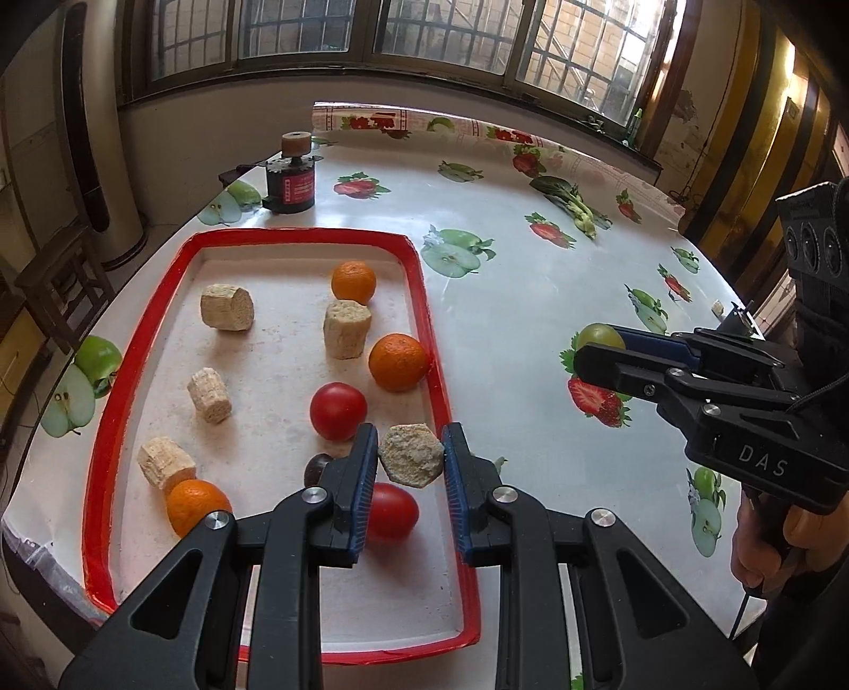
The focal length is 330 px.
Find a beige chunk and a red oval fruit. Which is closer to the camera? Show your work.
Beige chunk: pixel (225, 305), depth ≈ 19.2 cm
Red oval fruit: pixel (337, 408), depth ≈ 16.9 cm
Depths: 16.9 < 19.2
Closer to the camera: red oval fruit
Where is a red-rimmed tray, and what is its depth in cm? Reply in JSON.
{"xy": [281, 264], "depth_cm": 27.0}
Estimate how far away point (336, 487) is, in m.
0.084
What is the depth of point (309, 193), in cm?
33.5
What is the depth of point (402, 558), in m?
0.146
